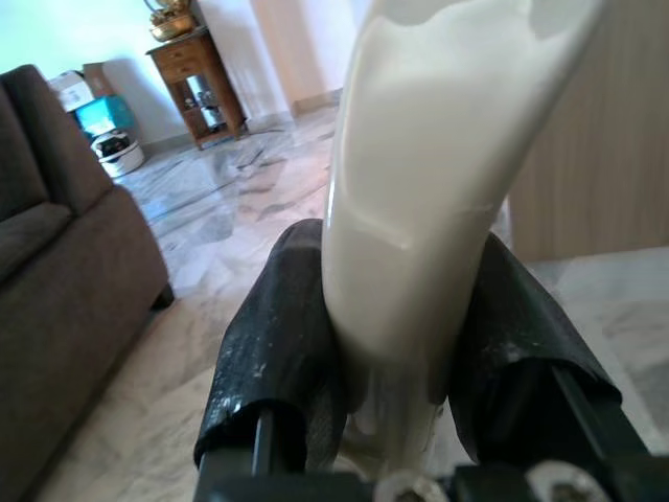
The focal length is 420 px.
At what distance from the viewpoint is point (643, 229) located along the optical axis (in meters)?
1.018

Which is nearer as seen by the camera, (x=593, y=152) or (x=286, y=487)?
(x=286, y=487)

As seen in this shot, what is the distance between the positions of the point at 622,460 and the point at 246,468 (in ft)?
0.252

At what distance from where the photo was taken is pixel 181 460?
38.88 inches

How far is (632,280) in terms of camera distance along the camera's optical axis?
98.9cm

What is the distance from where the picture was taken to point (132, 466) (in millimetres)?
1018

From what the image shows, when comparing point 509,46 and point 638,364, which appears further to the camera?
point 638,364

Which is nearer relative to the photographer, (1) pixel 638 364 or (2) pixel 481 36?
(2) pixel 481 36

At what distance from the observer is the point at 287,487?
97 millimetres

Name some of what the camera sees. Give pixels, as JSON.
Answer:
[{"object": "dustpan handle", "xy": [423, 209]}]

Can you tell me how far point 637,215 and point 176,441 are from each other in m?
1.232

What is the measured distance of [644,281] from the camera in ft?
3.213

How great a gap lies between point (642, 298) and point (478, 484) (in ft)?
3.532

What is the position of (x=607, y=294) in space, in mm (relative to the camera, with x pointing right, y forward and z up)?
(630, 981, -110)

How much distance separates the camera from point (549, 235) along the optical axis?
3.521 feet

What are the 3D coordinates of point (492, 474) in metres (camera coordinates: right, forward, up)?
(0.033, 0.089, -0.048)

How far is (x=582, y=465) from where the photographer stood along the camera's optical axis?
86mm

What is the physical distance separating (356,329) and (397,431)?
0.024 m
